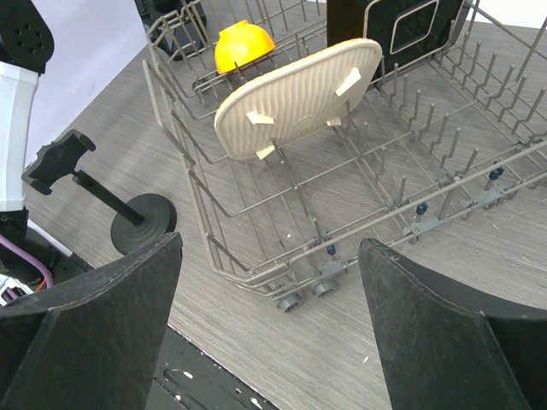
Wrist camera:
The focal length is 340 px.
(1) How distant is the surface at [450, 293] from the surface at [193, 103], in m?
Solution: Approximately 0.656 m
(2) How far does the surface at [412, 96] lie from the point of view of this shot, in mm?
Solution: Approximately 538 mm
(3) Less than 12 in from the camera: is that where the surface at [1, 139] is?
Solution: No
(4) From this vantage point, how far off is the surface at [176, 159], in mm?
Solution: Approximately 603 mm
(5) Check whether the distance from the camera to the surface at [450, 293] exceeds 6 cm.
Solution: Yes
